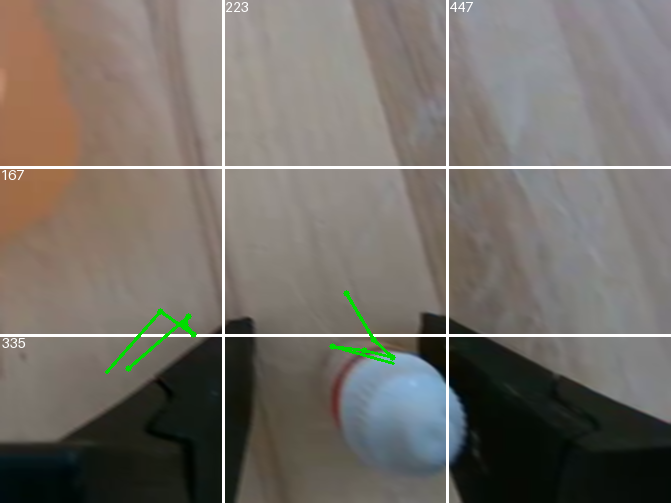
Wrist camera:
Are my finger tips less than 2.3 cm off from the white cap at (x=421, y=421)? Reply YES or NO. NO
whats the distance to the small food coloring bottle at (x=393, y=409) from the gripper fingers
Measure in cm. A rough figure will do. 4
